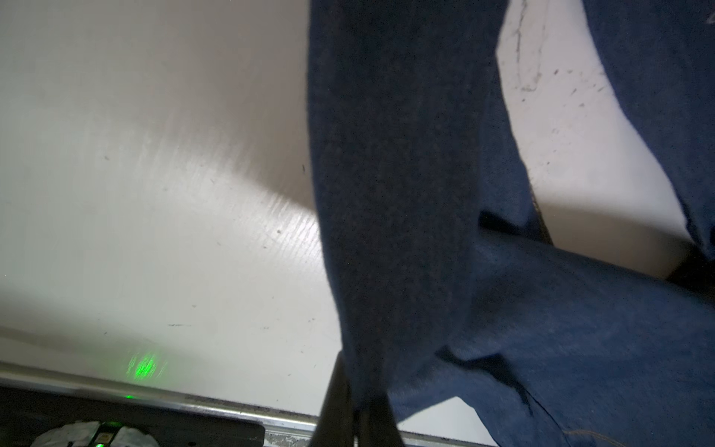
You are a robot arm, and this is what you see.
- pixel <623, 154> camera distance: 13.8 centimeters.
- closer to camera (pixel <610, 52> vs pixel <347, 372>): Pixel <347, 372>.
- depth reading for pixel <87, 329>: 13.5 centimeters.
